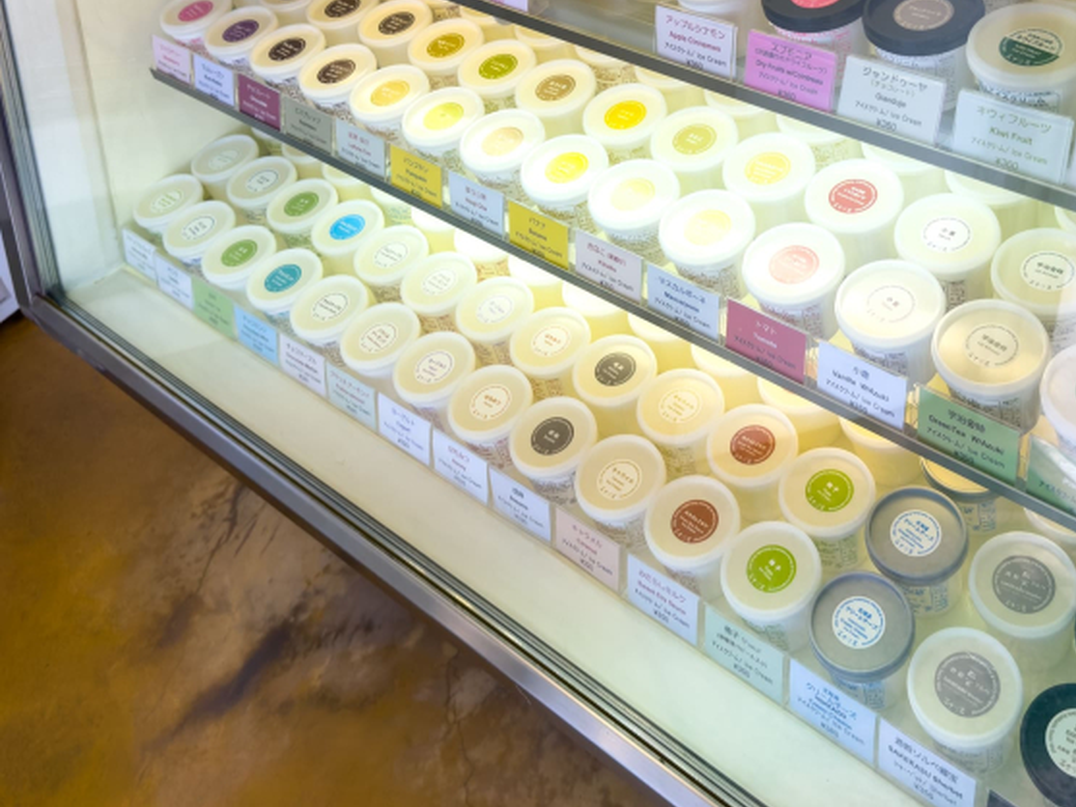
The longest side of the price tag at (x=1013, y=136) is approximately 0.063 m.
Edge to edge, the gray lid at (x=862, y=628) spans 0.072 m.
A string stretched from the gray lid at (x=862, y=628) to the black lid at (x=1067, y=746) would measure 0.150 m.
